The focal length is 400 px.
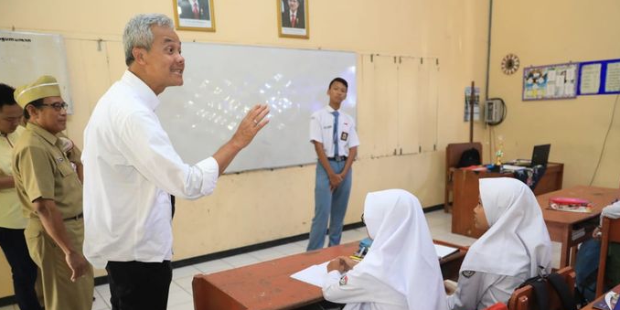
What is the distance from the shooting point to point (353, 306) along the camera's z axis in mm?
1435

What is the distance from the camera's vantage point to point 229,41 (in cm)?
378

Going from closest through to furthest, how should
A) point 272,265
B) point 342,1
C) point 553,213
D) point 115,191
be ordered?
point 115,191 → point 272,265 → point 553,213 → point 342,1

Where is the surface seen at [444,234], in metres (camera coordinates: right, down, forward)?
(1.57, 0.93, 4.55)

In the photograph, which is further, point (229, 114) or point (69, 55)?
point (229, 114)

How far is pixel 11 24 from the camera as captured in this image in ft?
9.65

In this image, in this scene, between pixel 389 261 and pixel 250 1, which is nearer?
pixel 389 261

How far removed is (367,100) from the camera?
4.73 metres

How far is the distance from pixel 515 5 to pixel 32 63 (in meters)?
5.67

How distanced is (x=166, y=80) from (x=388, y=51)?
392 centimetres

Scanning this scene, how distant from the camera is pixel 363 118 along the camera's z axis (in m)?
4.73

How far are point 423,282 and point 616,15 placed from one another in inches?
198

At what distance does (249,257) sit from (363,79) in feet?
7.85

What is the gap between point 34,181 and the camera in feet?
5.89

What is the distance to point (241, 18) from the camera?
382cm

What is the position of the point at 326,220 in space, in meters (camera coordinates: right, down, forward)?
(0.14, 0.59, 3.55)

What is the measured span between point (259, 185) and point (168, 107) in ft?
3.79

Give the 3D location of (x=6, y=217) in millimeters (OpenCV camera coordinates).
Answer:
(-1789, 368, 2385)

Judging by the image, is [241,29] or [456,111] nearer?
[241,29]

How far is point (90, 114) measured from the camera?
3248mm

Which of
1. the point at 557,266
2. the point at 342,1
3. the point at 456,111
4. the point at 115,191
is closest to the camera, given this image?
the point at 115,191

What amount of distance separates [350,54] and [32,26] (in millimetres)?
2941

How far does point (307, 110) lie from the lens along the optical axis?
427 cm
